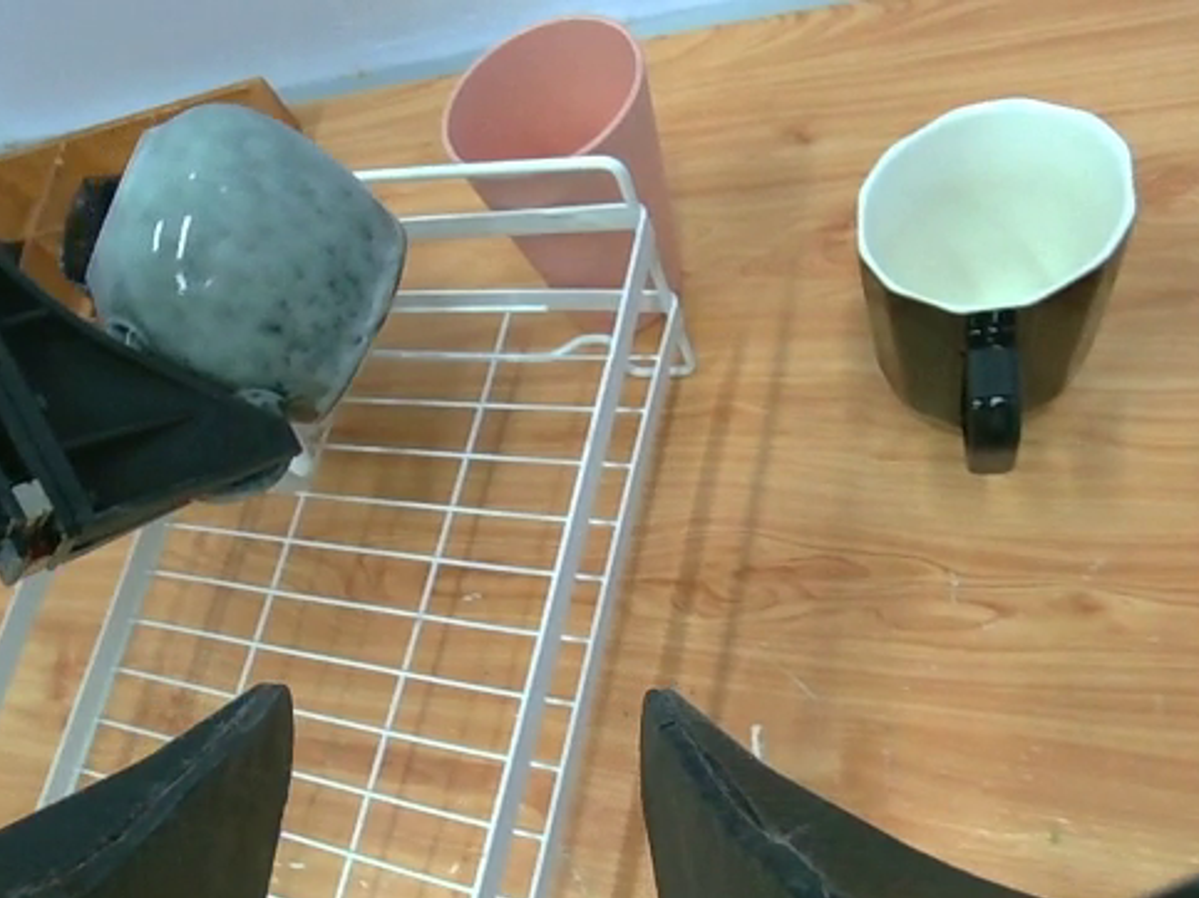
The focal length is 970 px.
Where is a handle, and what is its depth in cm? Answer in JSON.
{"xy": [994, 403], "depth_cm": 30.4}
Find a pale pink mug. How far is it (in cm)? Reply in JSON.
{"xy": [564, 88], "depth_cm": 42.4}
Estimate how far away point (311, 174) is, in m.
0.31
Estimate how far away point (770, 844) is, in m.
0.09
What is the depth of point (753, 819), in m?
0.09
